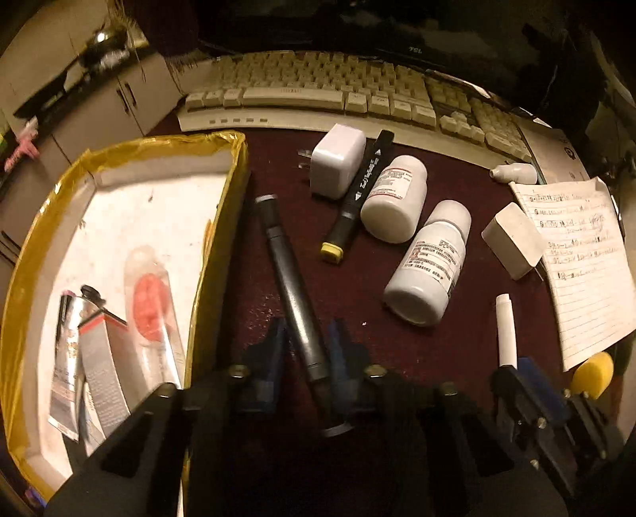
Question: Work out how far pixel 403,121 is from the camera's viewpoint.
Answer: About 0.206 metres

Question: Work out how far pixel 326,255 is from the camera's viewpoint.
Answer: About 0.140 metres

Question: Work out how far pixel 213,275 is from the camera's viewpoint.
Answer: About 0.112 metres

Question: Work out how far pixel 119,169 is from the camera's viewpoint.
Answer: About 0.163 metres

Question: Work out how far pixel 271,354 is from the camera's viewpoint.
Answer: About 0.092 metres

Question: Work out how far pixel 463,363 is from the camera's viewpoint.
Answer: About 0.111 metres

